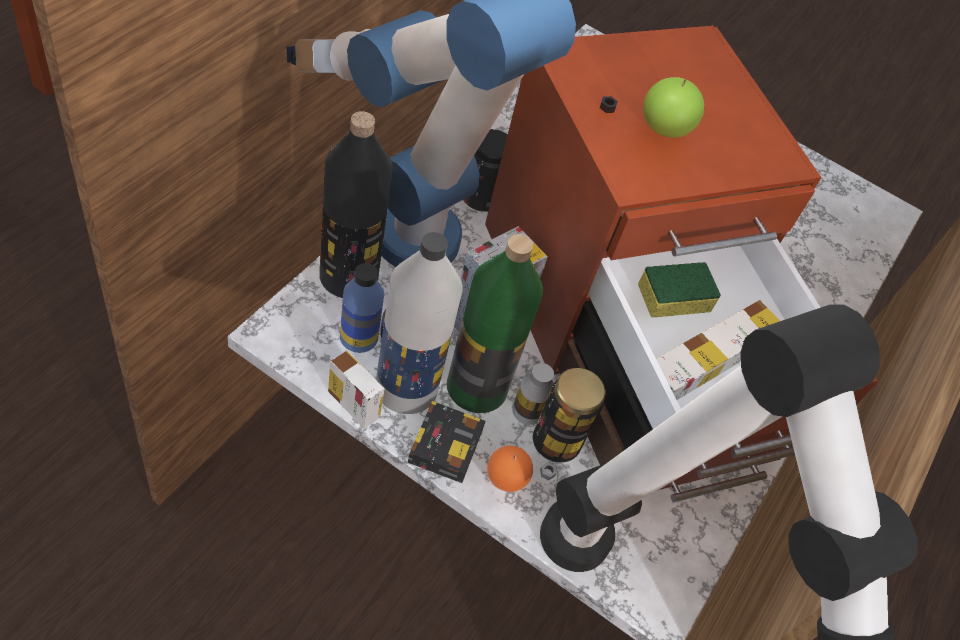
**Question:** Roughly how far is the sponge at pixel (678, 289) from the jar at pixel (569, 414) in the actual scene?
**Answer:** 0.21 m

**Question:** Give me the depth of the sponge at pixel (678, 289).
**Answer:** 1.24 m

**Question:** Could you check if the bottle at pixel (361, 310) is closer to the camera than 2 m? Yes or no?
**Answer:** yes

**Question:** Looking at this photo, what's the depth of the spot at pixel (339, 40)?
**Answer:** 1.39 m

